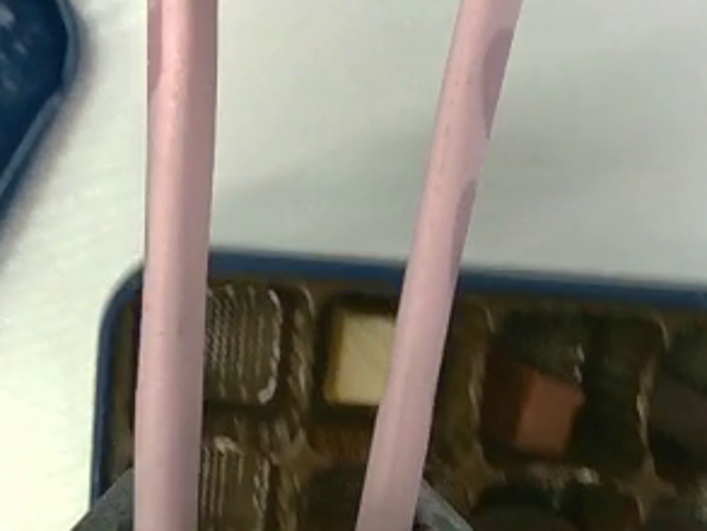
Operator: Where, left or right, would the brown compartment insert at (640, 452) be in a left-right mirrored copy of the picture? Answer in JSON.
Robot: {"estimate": "left"}
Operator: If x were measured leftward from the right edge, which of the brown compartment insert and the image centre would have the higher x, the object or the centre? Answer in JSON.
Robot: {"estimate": "the centre"}
